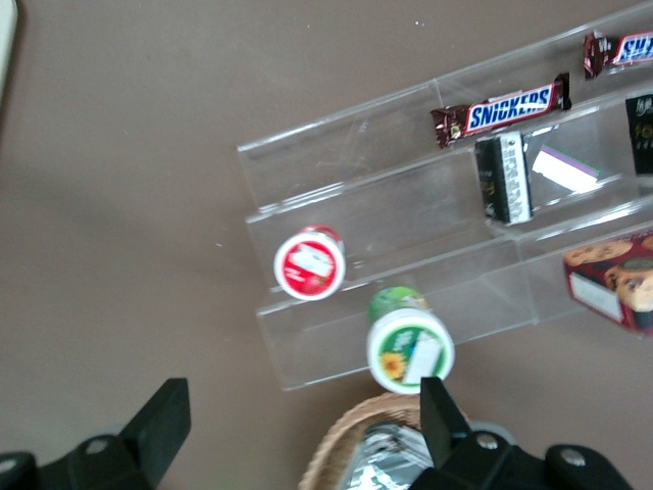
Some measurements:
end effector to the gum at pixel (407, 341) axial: 99 millimetres
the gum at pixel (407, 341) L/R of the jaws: right
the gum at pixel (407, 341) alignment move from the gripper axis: right by 59 millimetres, then down by 22 millimetres
